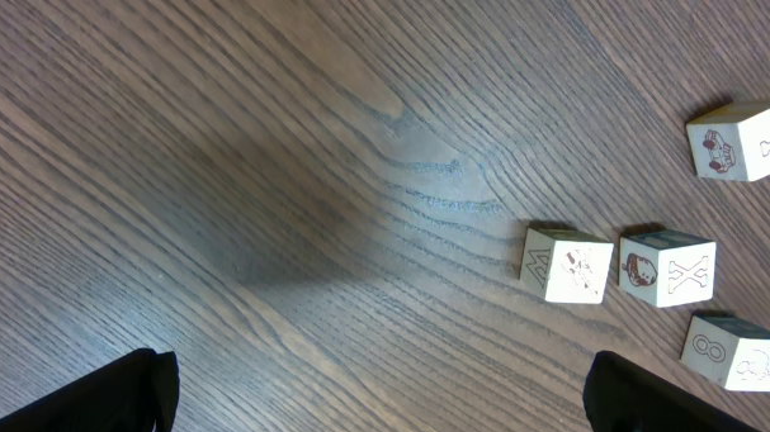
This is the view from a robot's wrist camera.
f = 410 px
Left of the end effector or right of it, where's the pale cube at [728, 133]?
Right
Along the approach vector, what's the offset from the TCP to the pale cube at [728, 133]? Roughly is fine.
12 centimetres
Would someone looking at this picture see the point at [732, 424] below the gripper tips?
Yes
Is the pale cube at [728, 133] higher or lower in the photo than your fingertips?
Higher
